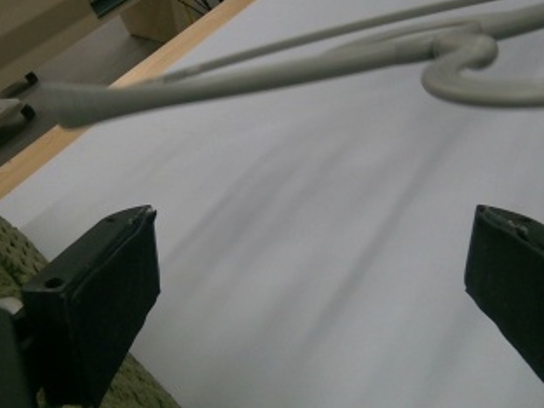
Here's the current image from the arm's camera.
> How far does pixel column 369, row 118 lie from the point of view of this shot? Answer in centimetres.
I'd say 35.1 centimetres.
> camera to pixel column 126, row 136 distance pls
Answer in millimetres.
Looks like 416 millimetres.
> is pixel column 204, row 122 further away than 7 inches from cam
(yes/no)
Yes.
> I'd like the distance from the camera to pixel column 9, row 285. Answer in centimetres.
Around 17.2 centimetres.
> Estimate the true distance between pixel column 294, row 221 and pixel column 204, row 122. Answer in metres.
approx 0.170 metres
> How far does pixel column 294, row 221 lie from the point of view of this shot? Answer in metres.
Looks like 0.297 metres.
